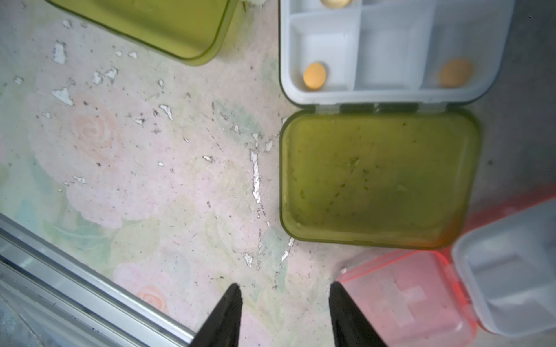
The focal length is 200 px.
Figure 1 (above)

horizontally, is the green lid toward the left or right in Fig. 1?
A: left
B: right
B
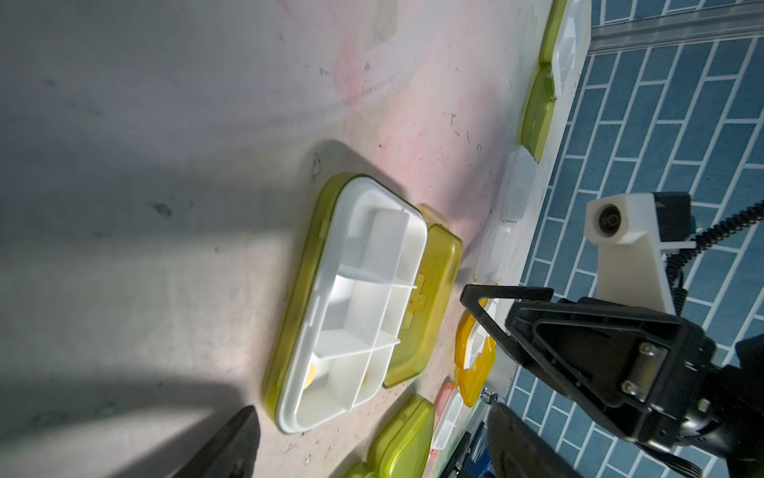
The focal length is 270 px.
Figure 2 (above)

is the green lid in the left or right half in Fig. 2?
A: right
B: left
A
